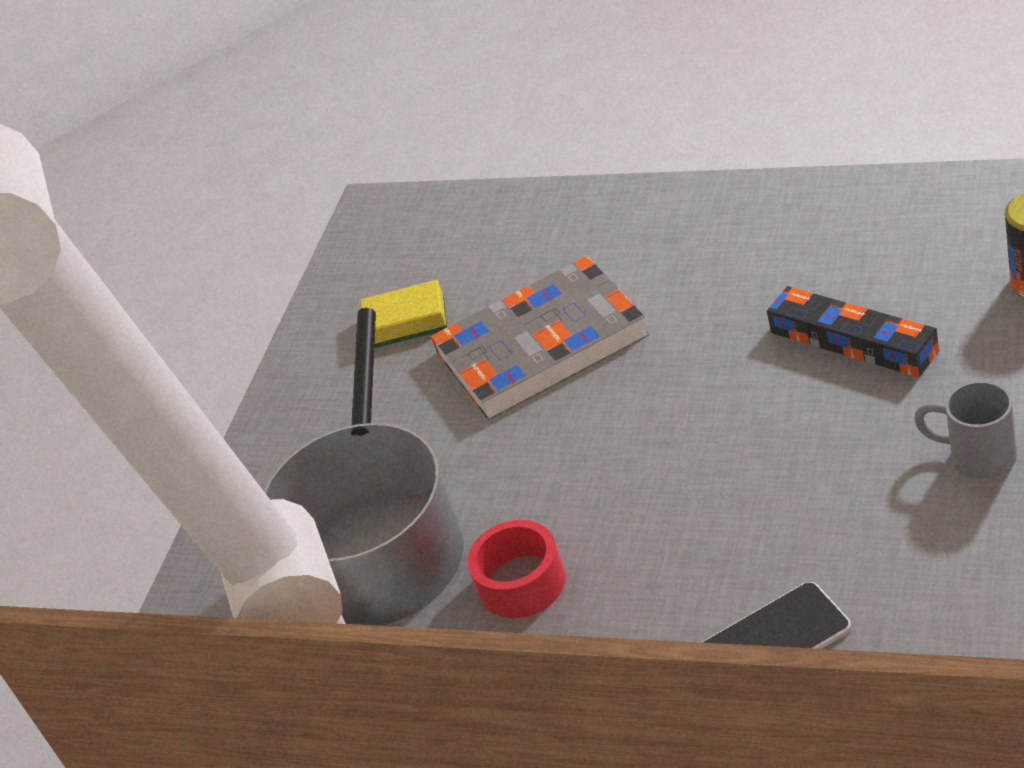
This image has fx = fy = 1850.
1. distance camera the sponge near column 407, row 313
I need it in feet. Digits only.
7.6
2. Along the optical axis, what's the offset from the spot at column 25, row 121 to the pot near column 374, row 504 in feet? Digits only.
-7.5
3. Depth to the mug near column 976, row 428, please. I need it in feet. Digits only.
6.2
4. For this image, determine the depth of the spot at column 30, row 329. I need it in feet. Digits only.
4.9
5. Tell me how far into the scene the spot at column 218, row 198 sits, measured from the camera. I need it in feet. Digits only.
13.5
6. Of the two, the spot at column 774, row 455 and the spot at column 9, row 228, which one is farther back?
spot at column 774, row 455
